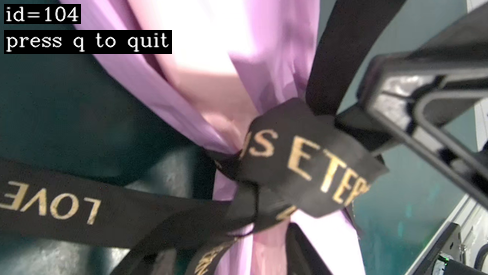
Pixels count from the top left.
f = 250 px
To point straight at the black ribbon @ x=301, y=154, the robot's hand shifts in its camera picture up.
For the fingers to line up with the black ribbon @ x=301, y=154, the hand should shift 2.2 centimetres right.
